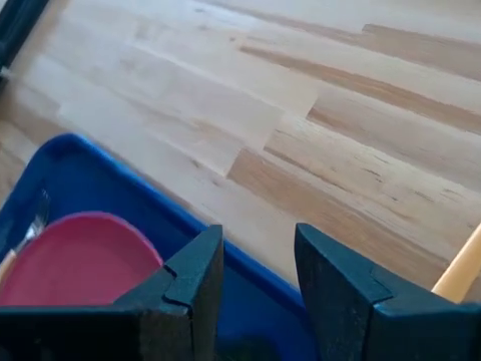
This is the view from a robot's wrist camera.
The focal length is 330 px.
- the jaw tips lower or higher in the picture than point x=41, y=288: higher
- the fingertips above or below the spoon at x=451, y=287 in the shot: above
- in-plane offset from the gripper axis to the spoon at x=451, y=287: right 15.6 centimeters; down 10.6 centimeters
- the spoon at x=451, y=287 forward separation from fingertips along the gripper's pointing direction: 10.5 centimeters
